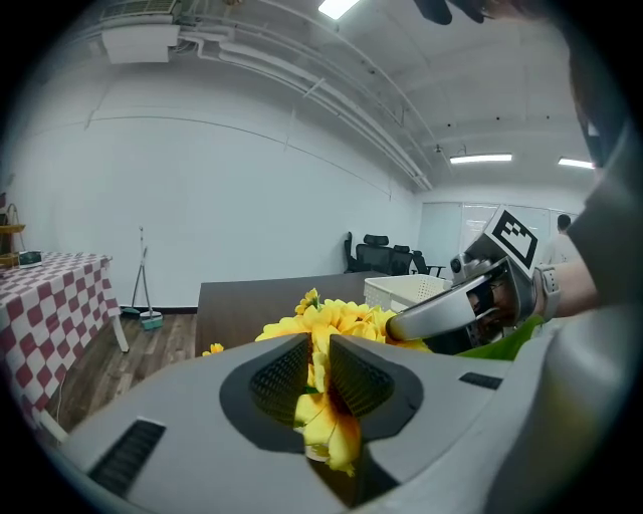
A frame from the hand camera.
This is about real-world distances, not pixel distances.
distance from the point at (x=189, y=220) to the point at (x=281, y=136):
1.38m
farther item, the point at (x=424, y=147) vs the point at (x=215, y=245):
the point at (x=424, y=147)
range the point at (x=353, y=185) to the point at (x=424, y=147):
2.29m
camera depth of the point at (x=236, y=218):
1.43m
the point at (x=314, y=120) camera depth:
1.66m
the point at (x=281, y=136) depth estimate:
1.49m
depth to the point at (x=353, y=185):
2.22m
